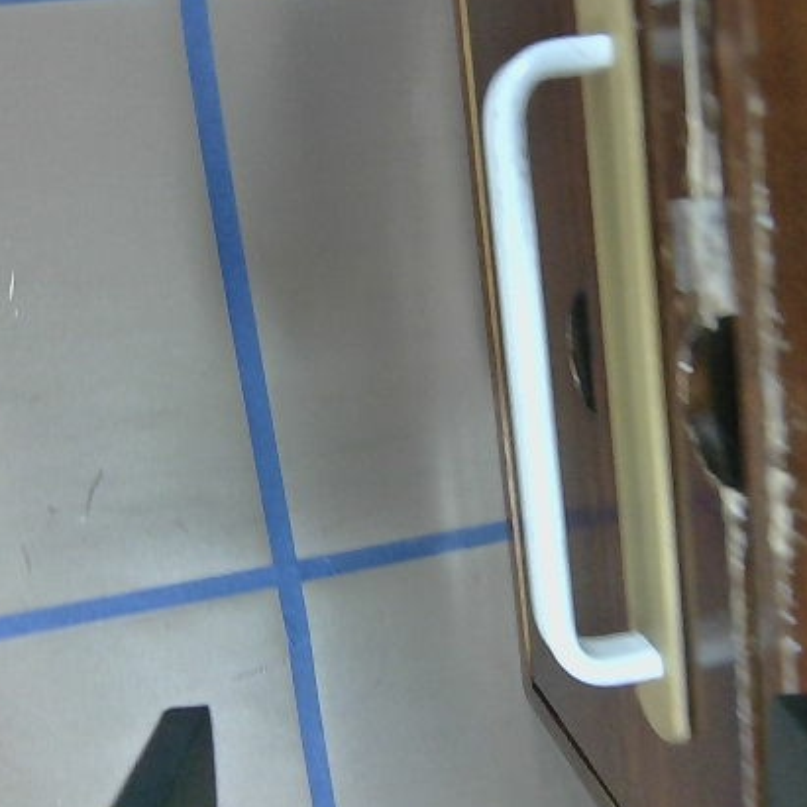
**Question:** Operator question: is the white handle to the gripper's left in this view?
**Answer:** no

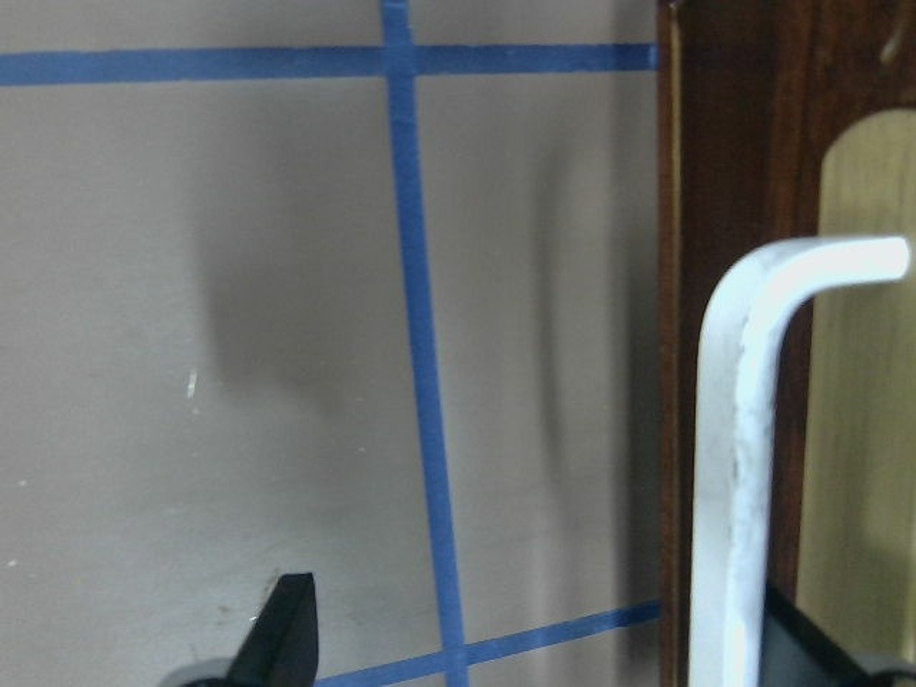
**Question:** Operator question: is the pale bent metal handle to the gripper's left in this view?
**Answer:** no

